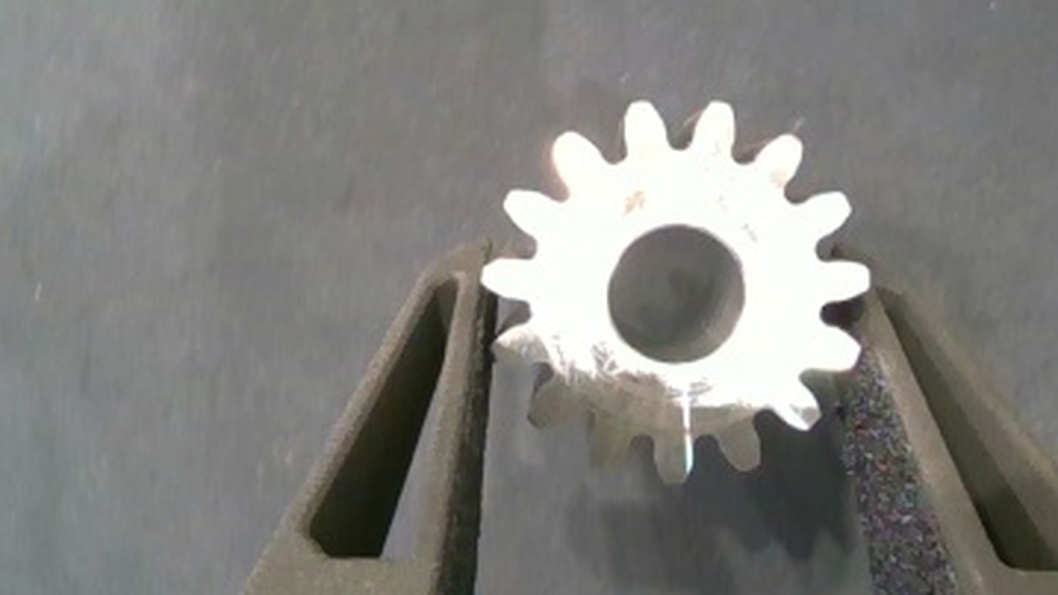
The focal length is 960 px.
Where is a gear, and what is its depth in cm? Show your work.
Pixel: (667, 216)
Edges: (636, 104), (711, 434)
Apparent size = sqrt((711 - 636)^2 + (434 - 104)^2) = 338 px
Physical size: about 3.6 cm
Depth = focal length * physical size / apparent size = 960 * 3.6 / 338 = 10.2 cm
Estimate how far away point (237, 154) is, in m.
0.169
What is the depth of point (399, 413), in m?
0.094
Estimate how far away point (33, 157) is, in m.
0.172
